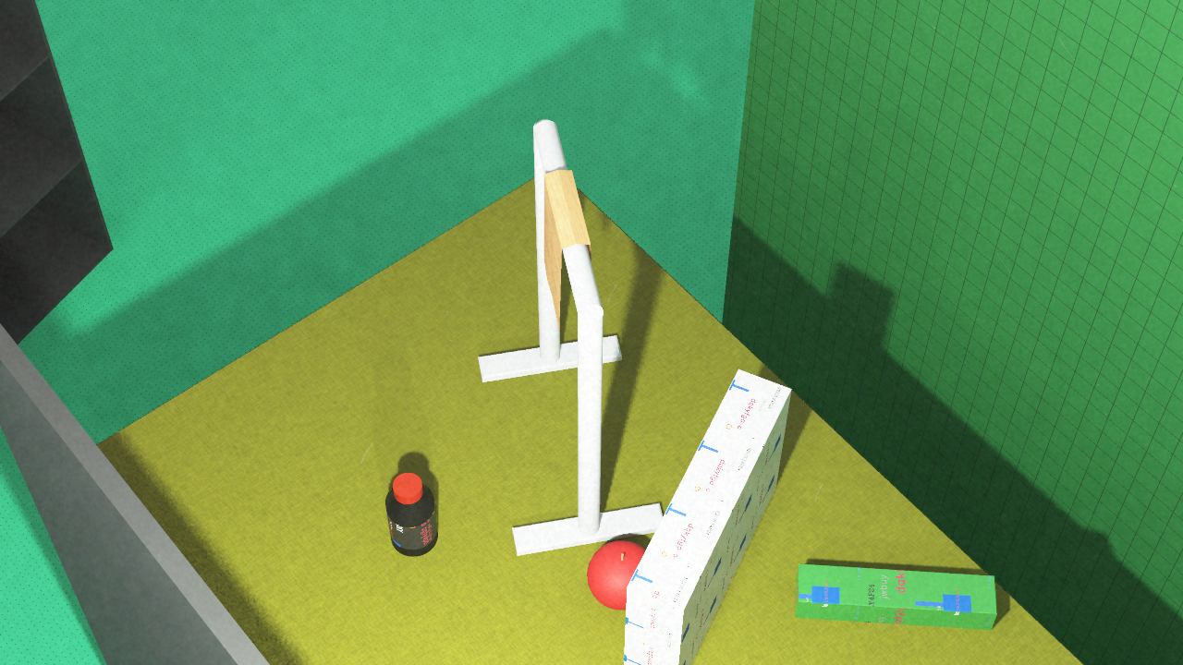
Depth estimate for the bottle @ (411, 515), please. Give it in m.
About 1.96m
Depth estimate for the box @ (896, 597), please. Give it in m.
About 1.95m
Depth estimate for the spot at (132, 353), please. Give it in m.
About 3.03m
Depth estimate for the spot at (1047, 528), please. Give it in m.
About 2.53m
